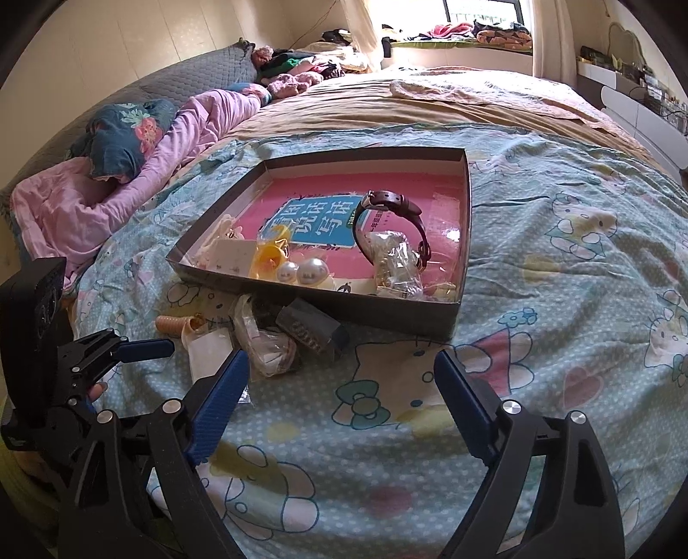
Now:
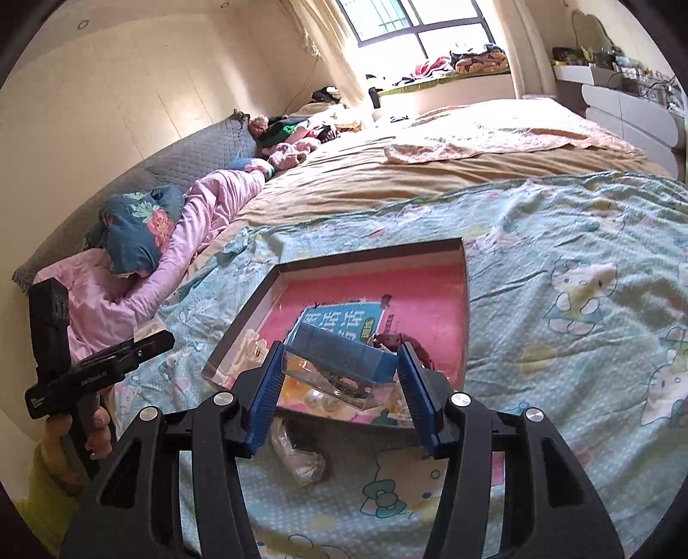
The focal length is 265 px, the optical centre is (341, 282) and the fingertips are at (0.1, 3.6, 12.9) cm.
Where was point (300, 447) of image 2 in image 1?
[267, 327]
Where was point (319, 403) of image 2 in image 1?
[294, 276]
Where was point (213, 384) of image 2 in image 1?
[178, 267]
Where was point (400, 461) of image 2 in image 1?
[385, 357]
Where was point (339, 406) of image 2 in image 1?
[317, 278]
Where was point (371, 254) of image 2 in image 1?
[366, 153]
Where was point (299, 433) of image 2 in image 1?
[267, 311]
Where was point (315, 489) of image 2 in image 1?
[277, 386]
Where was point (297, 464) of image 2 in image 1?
[262, 348]
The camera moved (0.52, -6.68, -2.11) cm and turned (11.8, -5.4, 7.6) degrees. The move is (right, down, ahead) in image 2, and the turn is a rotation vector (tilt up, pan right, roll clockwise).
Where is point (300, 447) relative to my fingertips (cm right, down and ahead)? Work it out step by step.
Match in image 1: (267, 327)
Lens distortion: too large to triangulate
Depth ≈ 19.6 cm
Right of the camera ≈ -3.6 cm
Down from the camera ≈ 14.3 cm
From the fingertips = (right, down, depth) - fingertips = (-3.6, 14.3, 19.6) - (0.1, 3.6, 12.9) = (-3.7, 10.7, 6.7) cm
Between the fingers? no
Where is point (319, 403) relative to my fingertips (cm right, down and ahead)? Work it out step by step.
Match in image 1: (294, 276)
Lens distortion: too large to triangulate
Depth ≈ 21.4 cm
Right of the camera ≈ -1.9 cm
Down from the camera ≈ 10.6 cm
From the fingertips = (right, down, depth) - fingertips = (-1.9, 10.6, 21.4) - (0.1, 3.6, 12.9) = (-2.0, 7.0, 8.5) cm
Between the fingers? no
